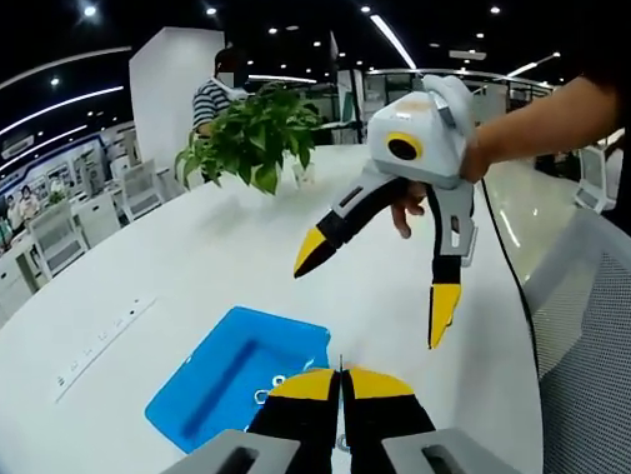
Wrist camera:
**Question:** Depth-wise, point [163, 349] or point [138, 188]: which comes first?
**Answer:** Point [163, 349].

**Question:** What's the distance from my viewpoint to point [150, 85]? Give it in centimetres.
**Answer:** About 252.7 cm.

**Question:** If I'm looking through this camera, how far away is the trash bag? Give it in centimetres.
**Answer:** I can't see the trash bag here.

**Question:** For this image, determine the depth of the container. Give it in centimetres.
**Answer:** About 24.7 cm.

